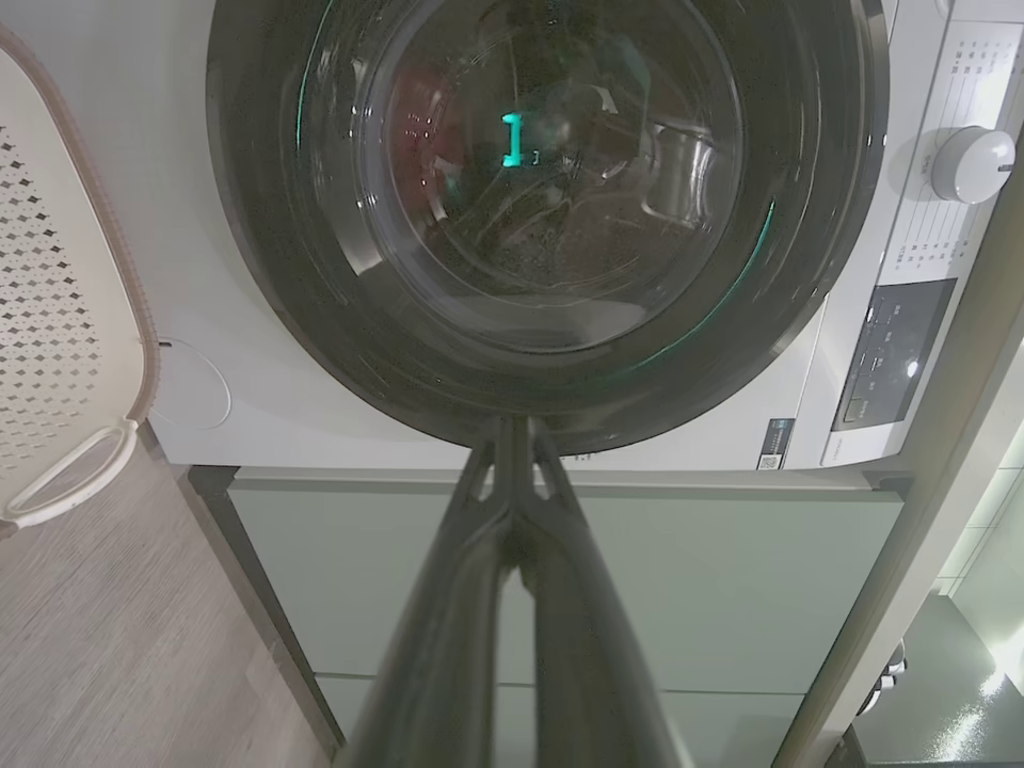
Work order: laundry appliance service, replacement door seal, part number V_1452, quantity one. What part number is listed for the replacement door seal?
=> V_1452
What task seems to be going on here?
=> Doing the laundry
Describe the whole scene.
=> A white front-loading washing machine with a large round dark door sits beside pale green cabinet fronts. A cream basket with a pattern of small holes stands nearby on a wood-look floor. A dark forked gripper reaches in towards the washer door.
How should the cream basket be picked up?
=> Lift it by its handles
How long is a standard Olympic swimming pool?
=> A standard Olympic swimming pool is 50 metres long.
what is distance between the control knob at pixel column 966, row 162 and the door at pixel column 806, row 213
=> 12.4 centimetres
